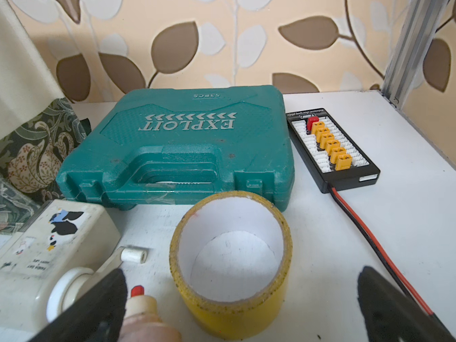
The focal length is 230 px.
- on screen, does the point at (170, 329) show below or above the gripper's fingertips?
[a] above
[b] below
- b
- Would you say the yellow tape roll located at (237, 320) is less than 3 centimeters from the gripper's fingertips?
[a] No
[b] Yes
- a
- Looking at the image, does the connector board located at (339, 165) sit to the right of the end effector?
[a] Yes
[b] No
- a
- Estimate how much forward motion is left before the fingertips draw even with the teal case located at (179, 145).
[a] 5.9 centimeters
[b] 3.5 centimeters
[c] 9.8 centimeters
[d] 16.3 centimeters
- d
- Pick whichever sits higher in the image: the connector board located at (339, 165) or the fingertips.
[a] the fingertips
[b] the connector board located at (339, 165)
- b
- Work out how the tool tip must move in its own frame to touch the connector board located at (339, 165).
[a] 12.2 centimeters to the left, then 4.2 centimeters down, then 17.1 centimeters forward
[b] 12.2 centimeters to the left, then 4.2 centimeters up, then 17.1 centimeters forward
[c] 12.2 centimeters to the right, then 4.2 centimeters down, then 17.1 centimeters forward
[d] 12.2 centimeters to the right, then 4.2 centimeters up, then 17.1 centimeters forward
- c
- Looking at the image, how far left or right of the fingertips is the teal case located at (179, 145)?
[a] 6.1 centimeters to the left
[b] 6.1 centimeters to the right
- a
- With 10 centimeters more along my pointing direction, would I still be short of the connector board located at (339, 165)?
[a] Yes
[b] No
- a
